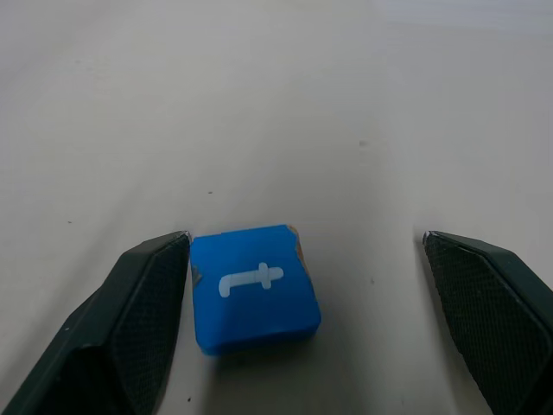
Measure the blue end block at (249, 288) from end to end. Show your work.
Physical size ≈ 2.9 cm
Edges: (194, 298), (309, 279)
Size in pixels = sqrt((309 - 194)^2 + (298 - 279)^2) = 117 px
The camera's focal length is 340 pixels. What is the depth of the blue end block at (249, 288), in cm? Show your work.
Distance = focal length * physical size / size in pixels = 340 * 2.9 / 117 = 8.4 cm
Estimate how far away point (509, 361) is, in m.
0.064
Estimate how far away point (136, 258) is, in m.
0.074
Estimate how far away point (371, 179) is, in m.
0.126
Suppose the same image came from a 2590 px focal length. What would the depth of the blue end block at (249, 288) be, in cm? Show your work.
Distance = focal length * physical size / size in pixels = 2590 * 2.9 / 117 = 64.2 cm
